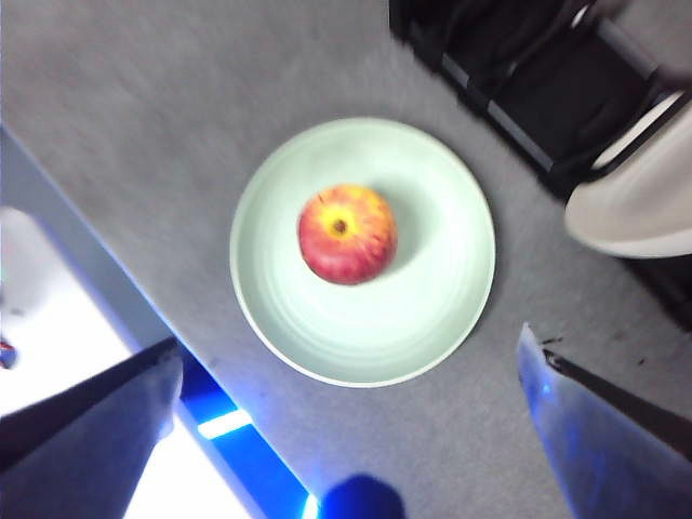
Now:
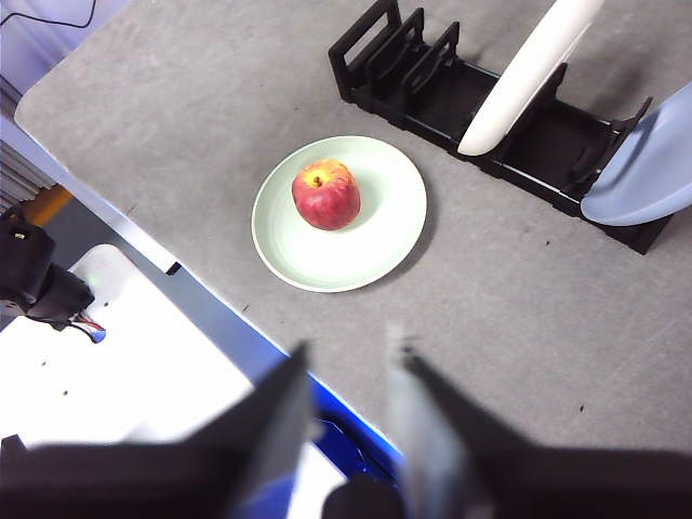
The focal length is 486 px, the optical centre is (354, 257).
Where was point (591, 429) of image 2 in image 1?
out of view
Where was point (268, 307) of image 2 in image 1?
[244, 367]
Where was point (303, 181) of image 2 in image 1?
[317, 221]
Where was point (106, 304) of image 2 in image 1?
[17, 312]
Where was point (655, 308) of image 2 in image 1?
out of view
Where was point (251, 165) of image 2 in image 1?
[236, 127]
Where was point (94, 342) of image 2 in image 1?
[5, 367]
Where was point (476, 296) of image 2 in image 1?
hidden
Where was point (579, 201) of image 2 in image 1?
out of view
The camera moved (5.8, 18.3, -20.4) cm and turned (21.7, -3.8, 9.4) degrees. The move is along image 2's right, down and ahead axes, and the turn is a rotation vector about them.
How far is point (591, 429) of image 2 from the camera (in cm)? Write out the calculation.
Match in image 1: out of view, so can't triangulate
Depth ≈ 42.8 cm
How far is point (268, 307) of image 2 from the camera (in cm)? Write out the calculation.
Match in image 1: (244, 367)
Lens distortion: small
Without the rotation = (244, 367) rotated by (-21.7, 3.8, -9.4) degrees = (300, 605)
Disparity in y = 605 - 307 = 298 px
Pixels from centre = 605 - 257 = 348 px
Depth = (focal length × move down - pixels from centre × move ahead) / disparity = (486 × 18.3 - 348 × (-20.4)) / 298 = (8893.8 - (-7099.2)) / 298 = 15993 / 298 = 53.7 cm
